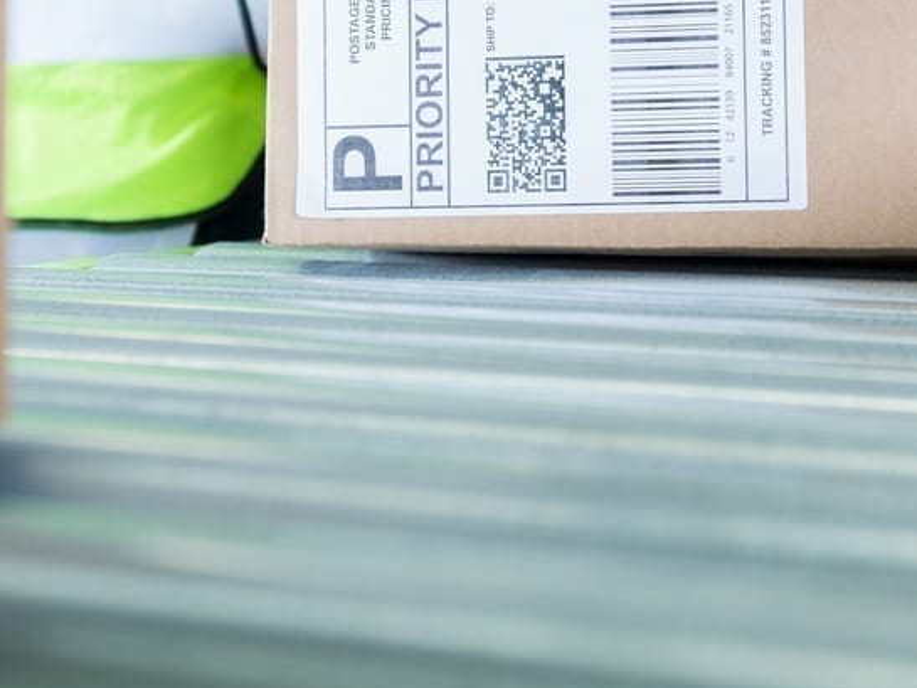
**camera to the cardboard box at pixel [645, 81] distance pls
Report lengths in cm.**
71.5 centimeters

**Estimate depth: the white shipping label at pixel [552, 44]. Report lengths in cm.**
72.0 centimeters

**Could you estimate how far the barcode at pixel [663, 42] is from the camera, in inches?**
28.1 inches

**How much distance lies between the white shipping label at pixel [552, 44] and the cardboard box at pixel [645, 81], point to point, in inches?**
1.3 inches

